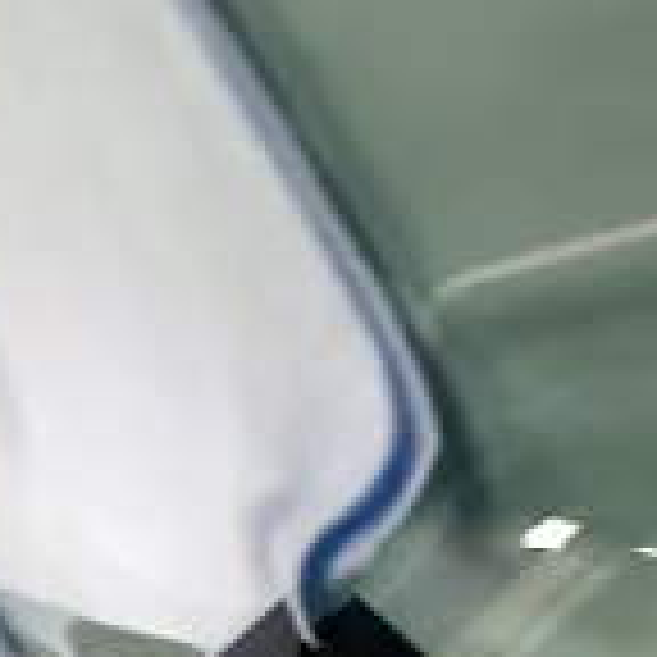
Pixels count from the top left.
### Tell which is farther away: pixel column 349, row 645 or pixel column 568, row 171.
pixel column 349, row 645

